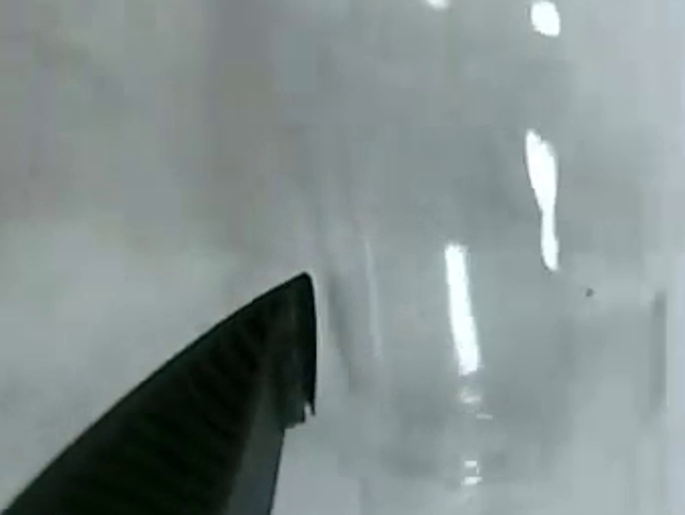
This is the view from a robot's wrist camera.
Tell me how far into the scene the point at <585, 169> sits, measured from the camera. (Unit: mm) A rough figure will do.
132 mm
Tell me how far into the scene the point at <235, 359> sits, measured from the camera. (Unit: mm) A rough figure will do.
118 mm
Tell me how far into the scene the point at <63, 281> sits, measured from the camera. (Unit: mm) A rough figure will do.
135 mm
